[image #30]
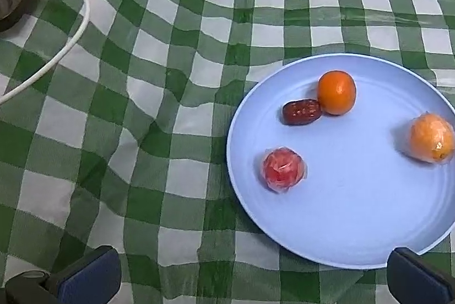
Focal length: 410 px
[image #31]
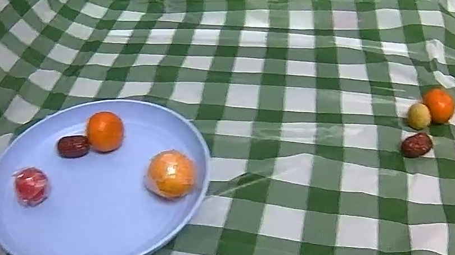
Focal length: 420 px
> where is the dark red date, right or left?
left
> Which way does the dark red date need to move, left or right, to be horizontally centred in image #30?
left
